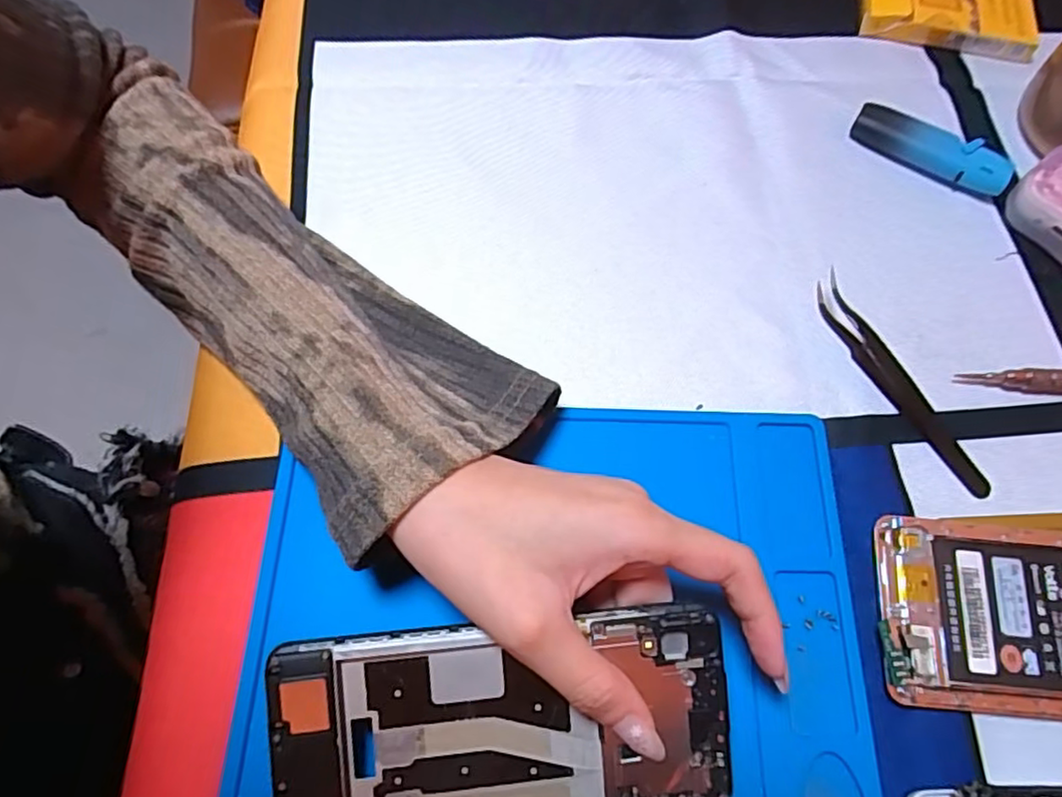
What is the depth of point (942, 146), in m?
0.33
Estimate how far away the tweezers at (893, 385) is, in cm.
28.7
